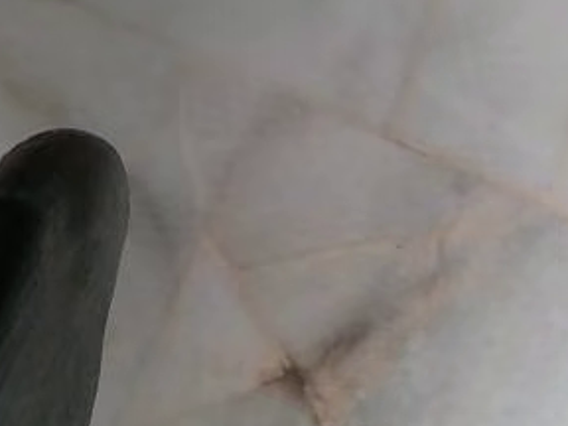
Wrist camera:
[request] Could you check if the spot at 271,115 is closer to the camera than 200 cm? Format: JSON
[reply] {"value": true}
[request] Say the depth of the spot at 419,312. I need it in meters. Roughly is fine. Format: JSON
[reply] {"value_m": 0.66}
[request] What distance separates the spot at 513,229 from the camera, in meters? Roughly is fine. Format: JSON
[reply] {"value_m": 0.66}
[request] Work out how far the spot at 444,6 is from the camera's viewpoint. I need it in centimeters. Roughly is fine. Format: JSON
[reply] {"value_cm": 69}
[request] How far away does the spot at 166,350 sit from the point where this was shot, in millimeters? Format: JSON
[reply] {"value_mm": 676}
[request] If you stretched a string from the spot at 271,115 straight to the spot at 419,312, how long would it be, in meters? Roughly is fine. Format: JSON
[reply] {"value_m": 0.21}
